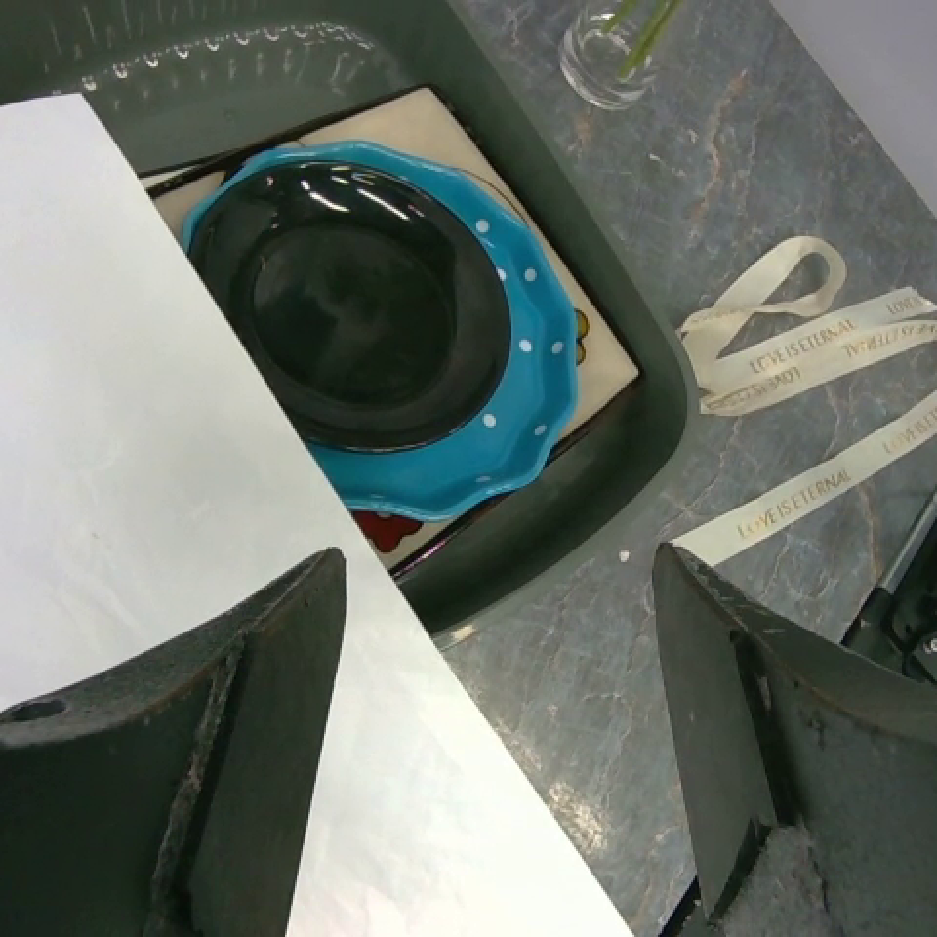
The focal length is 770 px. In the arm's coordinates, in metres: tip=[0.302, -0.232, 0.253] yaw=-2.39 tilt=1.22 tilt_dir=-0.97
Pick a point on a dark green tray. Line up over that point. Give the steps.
Dark green tray: pixel (190, 79)
Where the gripper would land: (311, 657)
Offset right in the picture ≈ -0.091 m
Offset up in the picture ≈ 0.298 m
Picture right, in the arm's axes = (cos(yaw), sin(yaw)) = (cos(-2.39), sin(-2.39)) = (-0.731, -0.683)
Picture up, in the arm's axes = (-sin(yaw), cos(yaw)) = (0.683, -0.731)
Move = offset right × picture right + offset up × picture up = -0.091 × (-0.731, -0.683) + 0.298 × (0.683, -0.731) = (0.270, -0.156) m
Target = tip + move = (0.302, -0.232) + (0.270, -0.156) = (0.572, -0.388) m
Distance to move = √(0.270² + (-0.156)²) = 0.312 m
Lined up before the move (within 0.02 m)? 0.312 ≥ 0.02, so no
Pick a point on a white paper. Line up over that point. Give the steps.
White paper: pixel (94, 477)
Where the gripper would land: (311, 657)
Offset right in the picture ≈ -0.096 m
Offset up in the picture ≈ 0.061 m
Picture right, in the arm's axes = (cos(yaw), sin(yaw)) = (cos(-2.39), sin(-2.39)) = (-0.731, -0.683)
Picture up, in the arm's axes = (-sin(yaw), cos(yaw)) = (0.683, -0.731)
Move = offset right × picture right + offset up × picture up = -0.096 × (-0.731, -0.683) + 0.061 × (0.683, -0.731) = (0.112, 0.021) m
Target = tip + move = (0.302, -0.232) + (0.112, 0.021) = (0.414, -0.211) m
Distance to move = √(0.112² + 0.021²) = 0.114 m
Lined up before the move (within 0.02 m)? 0.114 ≥ 0.02, so no
